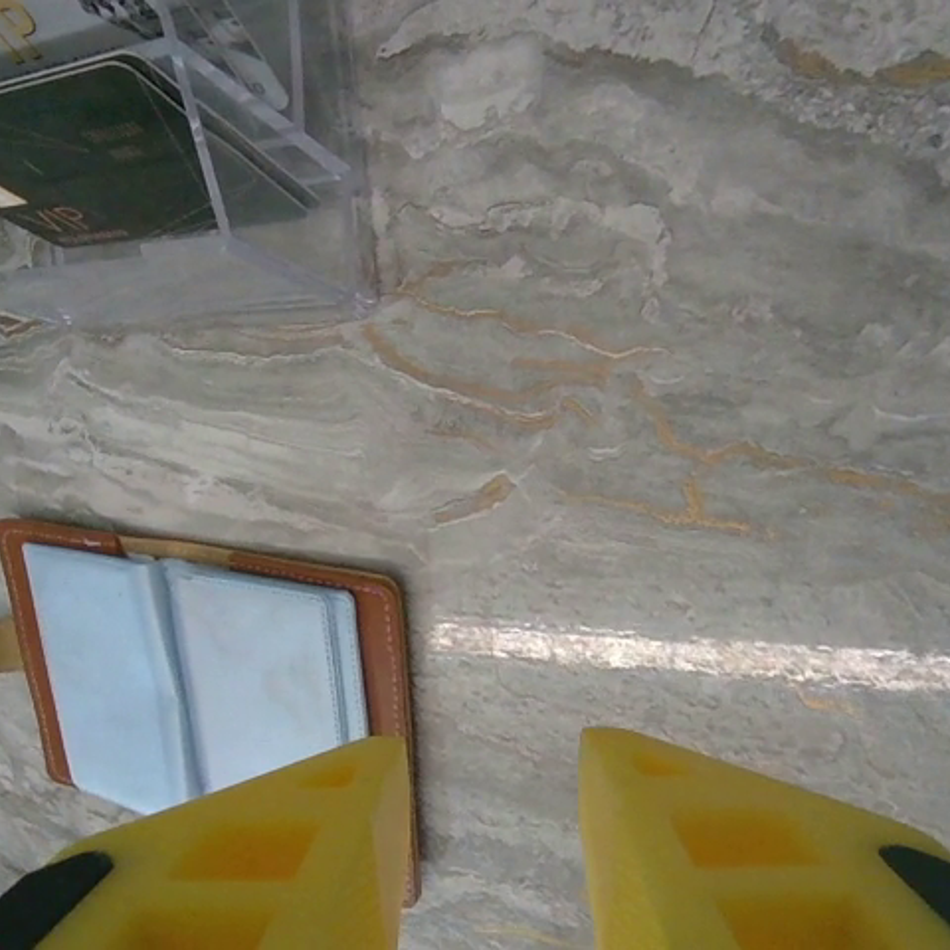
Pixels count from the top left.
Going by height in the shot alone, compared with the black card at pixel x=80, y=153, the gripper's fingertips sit lower.
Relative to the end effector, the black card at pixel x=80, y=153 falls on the left.
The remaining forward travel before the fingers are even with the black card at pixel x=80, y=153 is 10.3 cm.
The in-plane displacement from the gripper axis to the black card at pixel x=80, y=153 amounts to 8.5 cm left and 6.5 cm up.
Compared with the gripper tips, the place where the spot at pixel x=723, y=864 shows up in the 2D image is lower.
